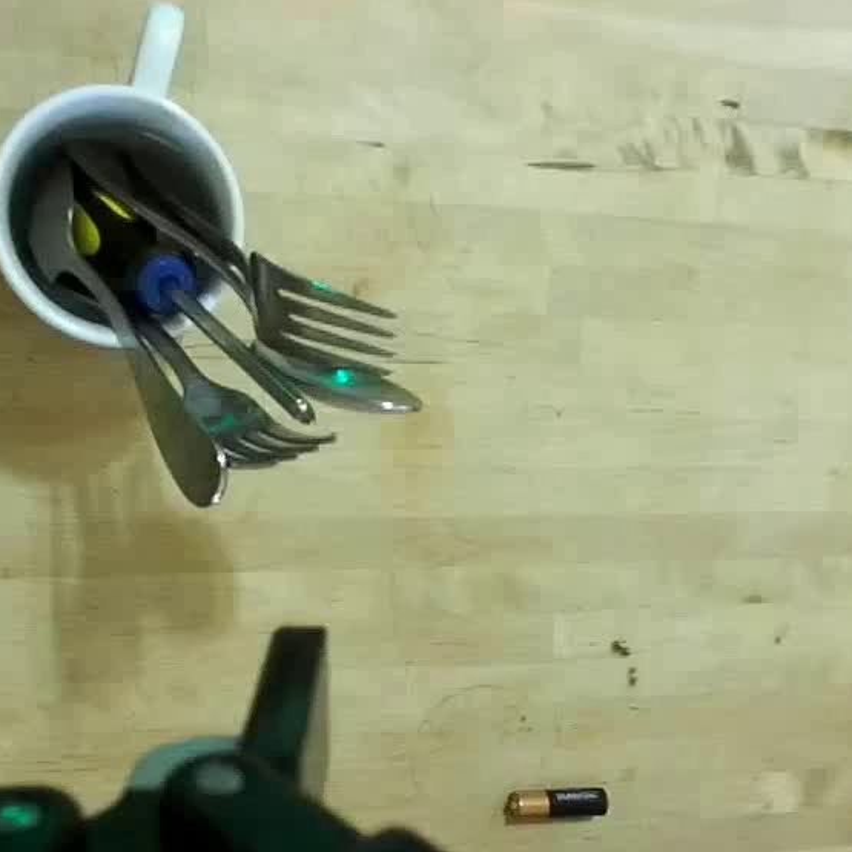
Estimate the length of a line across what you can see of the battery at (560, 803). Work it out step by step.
Actual size: about 5.4 cm
Edge pixels: (502, 808), (607, 800)
Size in the image = sqrt((607 - 502)^2 + (808 - 800)^2) = 105 px
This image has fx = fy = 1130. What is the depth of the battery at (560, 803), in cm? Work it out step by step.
Depth = focal length * actual size / size in the image = 1130 * 5.4 / 105 = 58.1 cm
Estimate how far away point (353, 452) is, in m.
0.505
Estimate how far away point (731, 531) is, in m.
0.569
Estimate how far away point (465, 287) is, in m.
0.506
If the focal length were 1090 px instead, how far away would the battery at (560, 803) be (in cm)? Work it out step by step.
Depth = focal length * actual size / size in the image = 1090 * 5.4 / 105 = 56.1 cm
